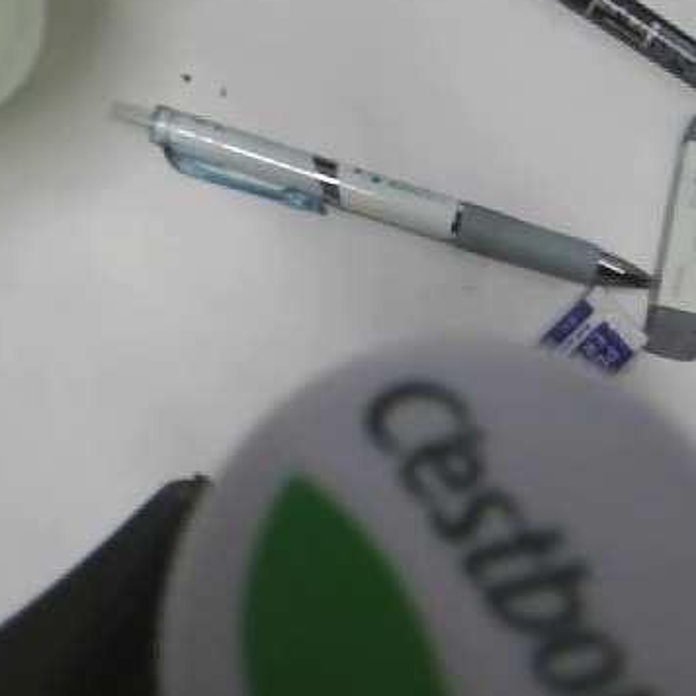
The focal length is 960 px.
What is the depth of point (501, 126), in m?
0.26
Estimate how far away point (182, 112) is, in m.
0.25
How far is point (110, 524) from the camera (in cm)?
24.7
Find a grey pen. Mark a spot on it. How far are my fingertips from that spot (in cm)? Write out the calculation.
Where the fingertips would meet: at (436, 578), depth ≈ 12.0 cm
Grey pen: at (212, 153), depth ≈ 25.2 cm
Forward = object depth − fingertip depth = 25.2 − 12.0 = 13.2 cm
Right of the fingertips ≈ -5.6 cm
Down from the fingertips ≈ -7.2 cm
Total distance = √(forward² + right² + down²) = √(13.2² + (-5.6)² + (-7.2)²) = 16.0 cm
